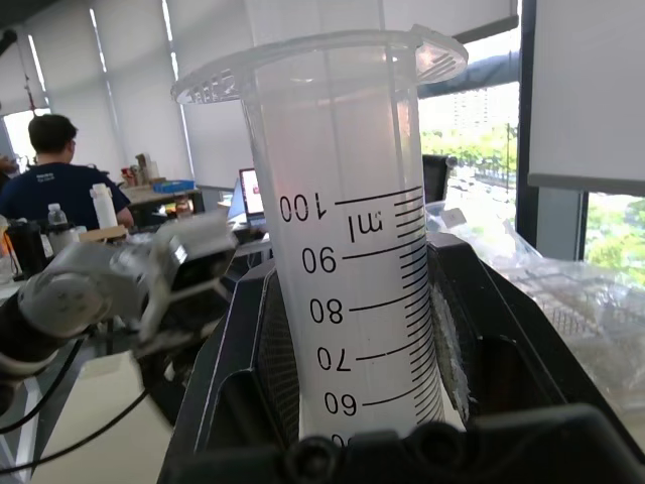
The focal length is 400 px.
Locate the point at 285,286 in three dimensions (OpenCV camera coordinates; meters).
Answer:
(-0.006, 0.009, 0.080)

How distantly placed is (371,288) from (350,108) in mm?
33

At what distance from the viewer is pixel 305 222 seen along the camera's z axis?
0.240ft

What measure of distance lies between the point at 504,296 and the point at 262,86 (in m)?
0.06

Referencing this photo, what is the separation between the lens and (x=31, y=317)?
0.964 ft

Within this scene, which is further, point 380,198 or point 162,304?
point 162,304

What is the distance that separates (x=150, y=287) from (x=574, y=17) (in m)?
0.99

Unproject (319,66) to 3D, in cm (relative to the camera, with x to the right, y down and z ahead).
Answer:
(0.0, -2.9, 6.7)

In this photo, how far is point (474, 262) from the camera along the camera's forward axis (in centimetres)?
7.3

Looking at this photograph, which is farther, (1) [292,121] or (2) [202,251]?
(2) [202,251]

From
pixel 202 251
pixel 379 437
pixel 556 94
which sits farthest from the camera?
pixel 556 94

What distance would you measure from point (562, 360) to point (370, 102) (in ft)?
0.18

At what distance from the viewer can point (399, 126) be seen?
72 millimetres

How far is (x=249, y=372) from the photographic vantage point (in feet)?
0.20

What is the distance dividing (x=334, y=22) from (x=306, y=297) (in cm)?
5.2

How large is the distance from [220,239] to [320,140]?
0.17 metres

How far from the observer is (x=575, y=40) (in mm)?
829

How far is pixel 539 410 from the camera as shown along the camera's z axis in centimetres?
6.1

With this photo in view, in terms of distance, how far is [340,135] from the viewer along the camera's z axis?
0.226ft

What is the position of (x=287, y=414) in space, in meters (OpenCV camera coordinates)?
(-0.005, 0.031, 0.071)

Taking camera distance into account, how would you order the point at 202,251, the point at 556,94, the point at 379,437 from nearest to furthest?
the point at 379,437
the point at 202,251
the point at 556,94

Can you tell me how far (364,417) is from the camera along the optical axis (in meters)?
0.08

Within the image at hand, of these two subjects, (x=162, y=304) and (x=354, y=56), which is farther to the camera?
(x=162, y=304)
